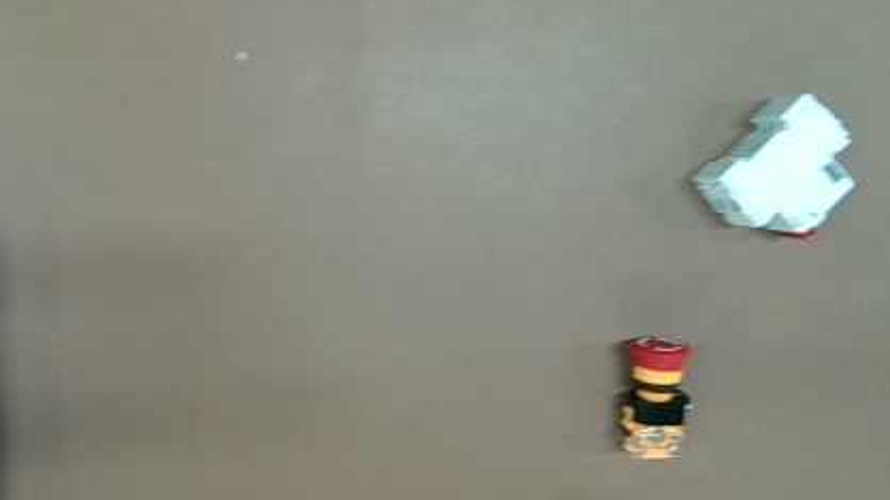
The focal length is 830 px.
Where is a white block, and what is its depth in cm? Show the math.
Position in the image: (776, 169)
Edge pixels: (746, 134), (827, 215)
Apparent span = √((827 − 746)² + (215 − 134)²) = 115 px
Physical span ≈ 7.2 cm
Depth = focal length × physical span / apparent span = 830 × 7.2 / 115 = 52.0 cm
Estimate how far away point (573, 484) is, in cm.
57.7
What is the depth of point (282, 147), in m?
0.52
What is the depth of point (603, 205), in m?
0.54
